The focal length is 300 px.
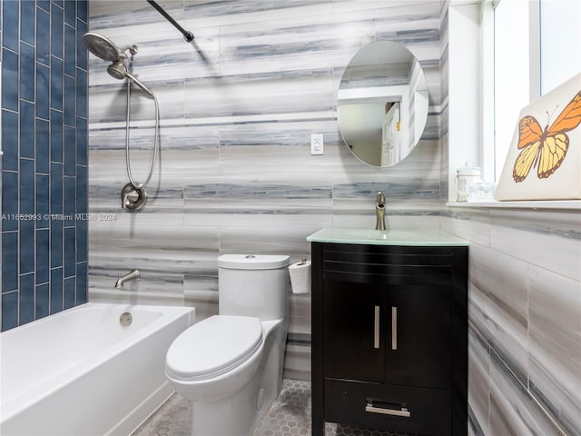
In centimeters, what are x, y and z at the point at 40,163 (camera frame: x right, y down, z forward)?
(-139, -31, 167)

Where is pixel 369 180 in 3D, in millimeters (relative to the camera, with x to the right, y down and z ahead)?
(435, -209, 1660)

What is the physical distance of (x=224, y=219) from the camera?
1816mm

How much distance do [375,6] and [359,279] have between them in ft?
4.85

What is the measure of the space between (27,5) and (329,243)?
202cm

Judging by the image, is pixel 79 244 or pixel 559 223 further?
pixel 79 244

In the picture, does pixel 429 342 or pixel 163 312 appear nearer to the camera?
pixel 429 342

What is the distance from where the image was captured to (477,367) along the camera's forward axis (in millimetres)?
1020

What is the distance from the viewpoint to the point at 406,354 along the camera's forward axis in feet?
3.71

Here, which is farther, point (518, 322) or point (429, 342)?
point (429, 342)

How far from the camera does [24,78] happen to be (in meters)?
1.58

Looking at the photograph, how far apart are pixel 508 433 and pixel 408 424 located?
0.42 meters

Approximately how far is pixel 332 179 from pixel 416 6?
1.01 meters

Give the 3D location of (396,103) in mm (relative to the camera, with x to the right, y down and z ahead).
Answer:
(562, -610, 1592)

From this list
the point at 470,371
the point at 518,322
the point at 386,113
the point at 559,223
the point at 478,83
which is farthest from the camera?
the point at 386,113

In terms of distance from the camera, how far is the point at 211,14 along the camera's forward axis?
1812 mm

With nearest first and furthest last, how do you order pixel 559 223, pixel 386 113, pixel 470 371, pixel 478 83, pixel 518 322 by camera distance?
pixel 559 223
pixel 518 322
pixel 470 371
pixel 478 83
pixel 386 113

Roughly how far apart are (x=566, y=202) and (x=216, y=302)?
1.71 meters

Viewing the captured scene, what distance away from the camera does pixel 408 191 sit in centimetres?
163

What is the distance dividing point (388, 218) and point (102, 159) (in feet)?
6.03

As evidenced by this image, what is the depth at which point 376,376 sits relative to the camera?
1152 millimetres

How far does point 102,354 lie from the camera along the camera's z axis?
125cm

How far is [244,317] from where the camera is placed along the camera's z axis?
58.2 inches
